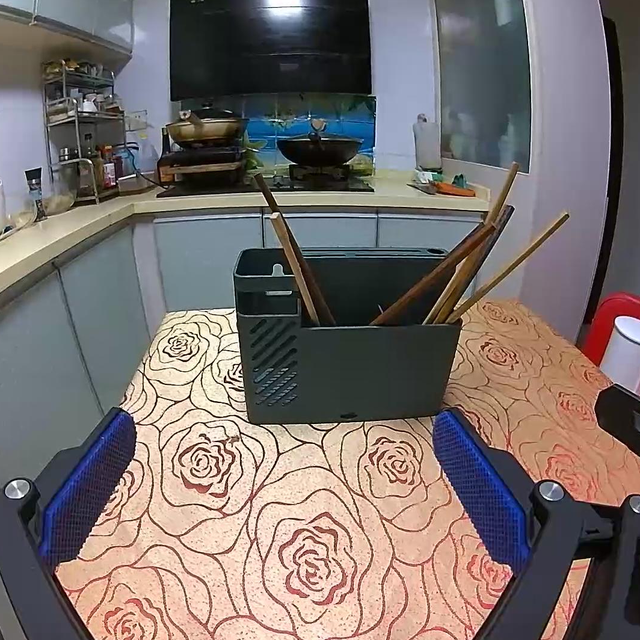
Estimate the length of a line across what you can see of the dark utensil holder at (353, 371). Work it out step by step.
True span: about 17.2 cm
Opposite edges: (346, 248), (350, 420)
Span in pixels = sqrt((350 - 346)^2 + (420 - 248)^2) = 172 px
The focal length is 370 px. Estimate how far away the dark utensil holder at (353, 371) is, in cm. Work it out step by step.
Distance from the camera = focal length * true span / span in pixels = 370 * 17.2 / 172 = 37.0 cm
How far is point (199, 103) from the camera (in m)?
1.451
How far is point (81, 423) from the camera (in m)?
0.826
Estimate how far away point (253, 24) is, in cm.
118.9
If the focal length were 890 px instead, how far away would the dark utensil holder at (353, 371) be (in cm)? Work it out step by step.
Distance from the camera = focal length * true span / span in pixels = 890 * 17.2 / 172 = 89.0 cm
